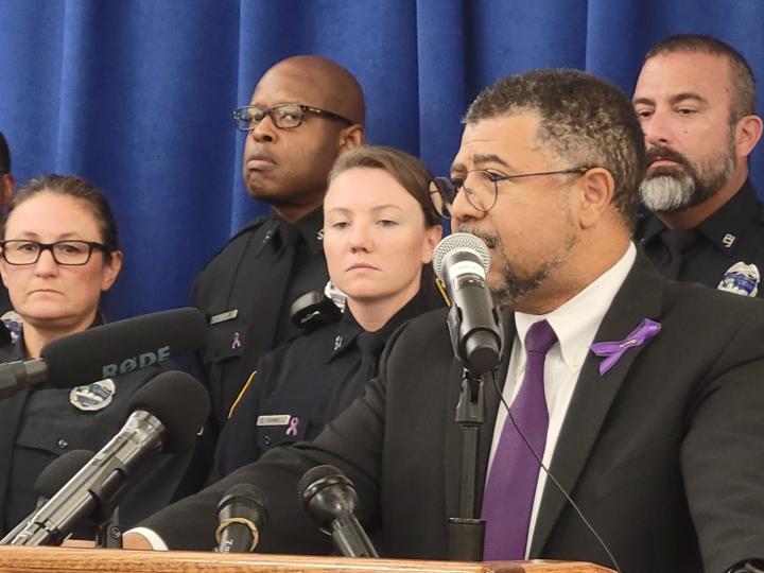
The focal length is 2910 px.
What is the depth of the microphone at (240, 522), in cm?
356.1
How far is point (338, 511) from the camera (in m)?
3.486
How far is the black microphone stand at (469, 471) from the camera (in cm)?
348.6
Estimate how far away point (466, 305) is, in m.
3.447
